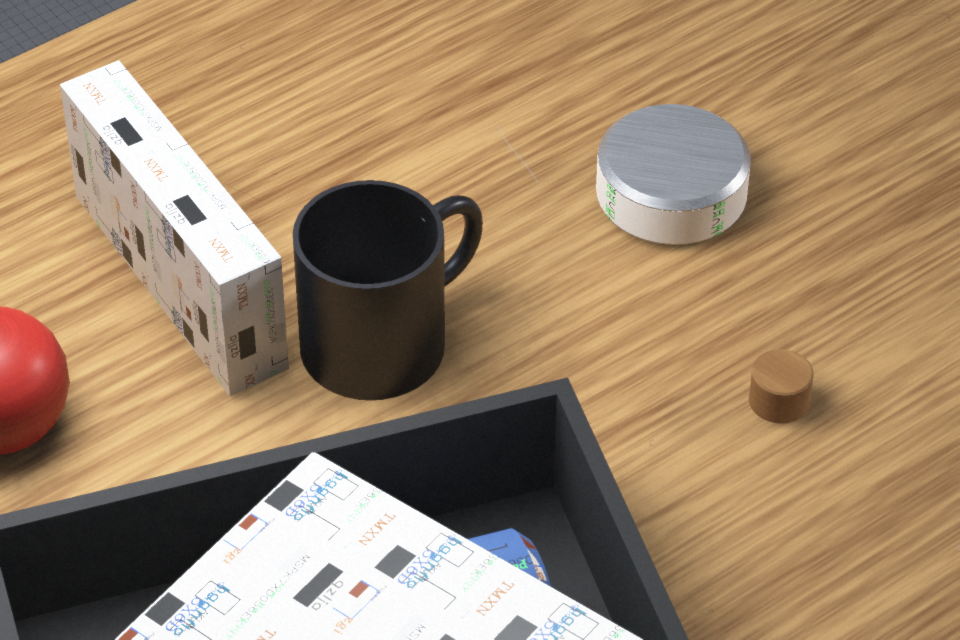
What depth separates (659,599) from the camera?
4.230 ft

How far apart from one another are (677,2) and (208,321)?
40.3cm

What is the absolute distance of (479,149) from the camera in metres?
1.60

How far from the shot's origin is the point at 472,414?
136.5 centimetres

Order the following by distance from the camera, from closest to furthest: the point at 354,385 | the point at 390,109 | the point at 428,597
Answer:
the point at 428,597 < the point at 354,385 < the point at 390,109

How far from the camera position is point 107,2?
294.2 cm

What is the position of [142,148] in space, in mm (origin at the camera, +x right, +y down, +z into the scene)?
(-178, -91, 1473)

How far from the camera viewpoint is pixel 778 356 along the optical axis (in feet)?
4.79

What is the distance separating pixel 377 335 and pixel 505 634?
27.2 centimetres

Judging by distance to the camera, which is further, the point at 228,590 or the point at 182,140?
the point at 182,140

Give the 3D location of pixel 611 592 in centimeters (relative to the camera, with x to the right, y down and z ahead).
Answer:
(6.4, 13.3, 135.9)

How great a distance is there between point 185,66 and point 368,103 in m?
0.11

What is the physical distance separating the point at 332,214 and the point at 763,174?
27.0cm

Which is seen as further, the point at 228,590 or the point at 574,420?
the point at 574,420

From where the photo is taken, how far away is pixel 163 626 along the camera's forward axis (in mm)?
1264

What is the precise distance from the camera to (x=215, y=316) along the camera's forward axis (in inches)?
56.50

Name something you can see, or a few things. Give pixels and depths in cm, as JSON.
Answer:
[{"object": "box", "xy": [176, 228], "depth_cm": 143.4}, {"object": "cylinder", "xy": [780, 386], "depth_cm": 144.6}]

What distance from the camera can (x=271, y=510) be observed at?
129.7cm
